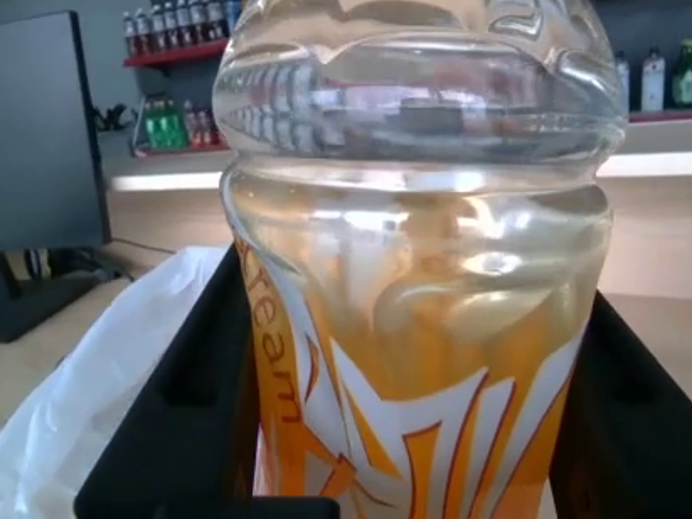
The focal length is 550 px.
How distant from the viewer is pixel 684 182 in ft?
1.710

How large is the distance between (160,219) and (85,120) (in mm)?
243

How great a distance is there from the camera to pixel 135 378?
1.782 ft

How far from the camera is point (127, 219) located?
3.035ft

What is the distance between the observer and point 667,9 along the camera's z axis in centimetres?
175.1

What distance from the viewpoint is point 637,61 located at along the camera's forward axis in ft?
5.957

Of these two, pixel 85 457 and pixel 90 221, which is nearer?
pixel 85 457

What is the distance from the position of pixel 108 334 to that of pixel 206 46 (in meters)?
1.965

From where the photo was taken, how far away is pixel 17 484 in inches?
15.38

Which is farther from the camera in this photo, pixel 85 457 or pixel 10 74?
pixel 10 74

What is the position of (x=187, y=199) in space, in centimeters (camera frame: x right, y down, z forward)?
(-24.2, -9.2, 84.2)

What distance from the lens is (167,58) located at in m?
2.292

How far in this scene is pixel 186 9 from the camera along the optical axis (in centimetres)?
224.0

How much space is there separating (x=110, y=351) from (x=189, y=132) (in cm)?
200.3

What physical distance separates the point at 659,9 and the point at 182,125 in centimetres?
184.9

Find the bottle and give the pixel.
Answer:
[413,292]

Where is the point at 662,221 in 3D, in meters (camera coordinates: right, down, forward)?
(0.319, -0.038, 0.545)

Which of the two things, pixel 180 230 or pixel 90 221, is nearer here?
pixel 90 221
